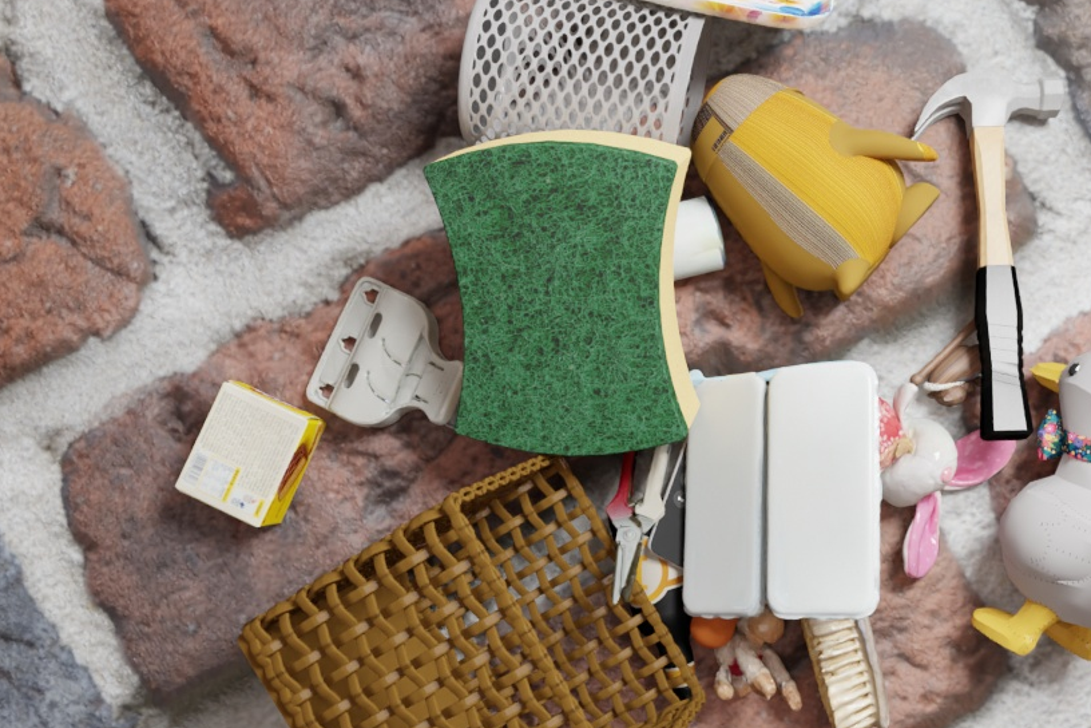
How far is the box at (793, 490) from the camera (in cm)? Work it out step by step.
Edge pixels: (788, 365), (788, 620)
True span across the line of sight: about 20.9 cm
Span in the image = 620 - 365 = 255 px
Focal length: about 1230 px
Distance = focal length * true span / span in the image = 1230 * 20.9 / 255 = 100.8 cm
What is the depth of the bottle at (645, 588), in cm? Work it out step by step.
Edge pixels: (617, 493), (690, 663)
True span across the line of sight: about 16.4 cm
Span in the image = sqrt((690 - 617)^2 + (663 - 493)^2) = 185 px
Distance = focal length * true span / span in the image = 1230 * 16.4 / 185 = 109.0 cm
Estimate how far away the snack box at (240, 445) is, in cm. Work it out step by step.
Edge pixels: (277, 399), (224, 513)
True span across the line of sight: about 11.0 cm
Span in the image = sqrt((277 - 224)^2 + (513 - 399)^2) = 126 px
Distance = focal length * true span / span in the image = 1230 * 11.0 / 126 = 107.4 cm
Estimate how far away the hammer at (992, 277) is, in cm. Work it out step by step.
Edge pixels: (1020, 80), (983, 437)
True span across the line of sight: about 31.1 cm
Span in the image = sqrt((1020 - 983)^2 + (437 - 80)^2) = 359 px
Distance = focal length * true span / span in the image = 1230 * 31.1 / 359 = 106.6 cm
